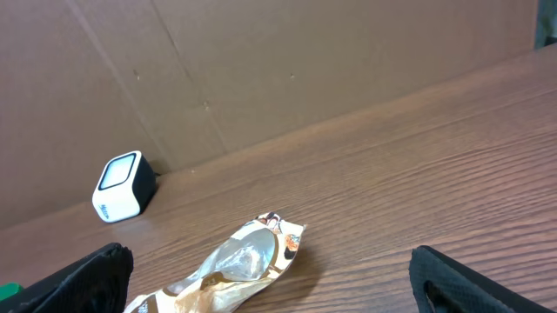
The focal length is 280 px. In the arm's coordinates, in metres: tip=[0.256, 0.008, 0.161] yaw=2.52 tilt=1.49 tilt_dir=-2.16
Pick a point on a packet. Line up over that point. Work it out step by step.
Packet: at (250, 260)
Going straight down, the gripper lands: below the picture
Offset right in the picture ≈ -0.073 m
Offset up in the picture ≈ 0.121 m
Picture right, in the arm's axes = (cos(yaw), sin(yaw)) = (cos(2.52), sin(2.52)) = (-0.813, 0.582)
Picture up, in the arm's axes = (-sin(yaw), cos(yaw)) = (-0.582, -0.813)
Move = offset right × picture right + offset up × picture up = -0.073 × (-0.813, 0.582) + 0.121 × (-0.582, -0.813) = (-0.011, -0.141) m
New position = tip + move = (0.256, 0.008) + (-0.011, -0.141) = (0.245, -0.133) m
Length of the move = √((-0.011)² + (-0.141)²) = 0.141 m
Lined up already (within 0.02 m)? 0.141 ≥ 0.02, so no
